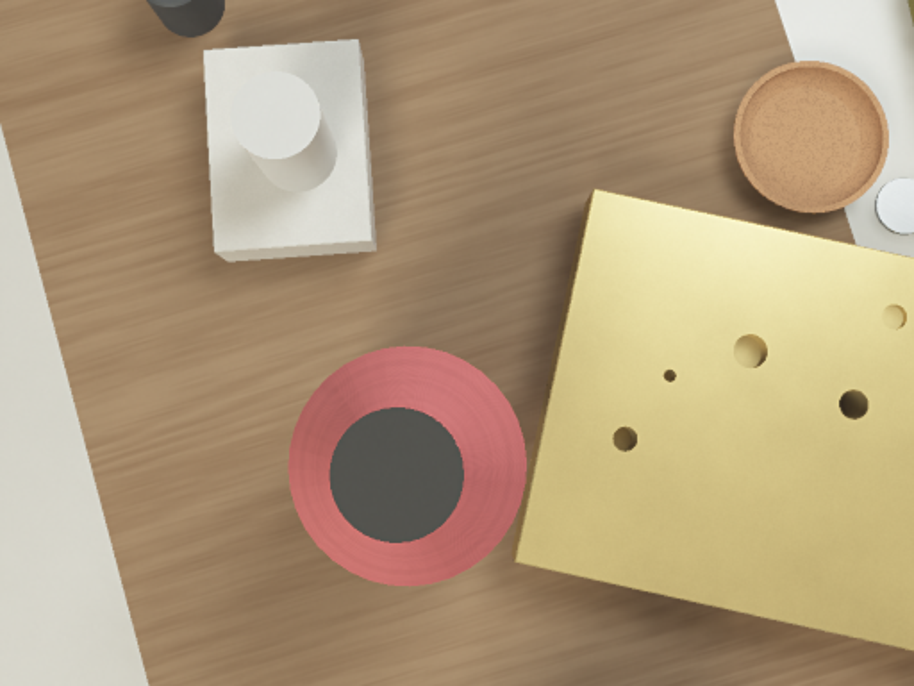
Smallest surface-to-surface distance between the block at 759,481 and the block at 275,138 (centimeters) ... 7.5
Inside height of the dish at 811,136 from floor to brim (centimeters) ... 0.7
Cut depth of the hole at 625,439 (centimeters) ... 1.2
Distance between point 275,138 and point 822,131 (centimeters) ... 21.3
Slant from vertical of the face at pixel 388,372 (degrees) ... 32
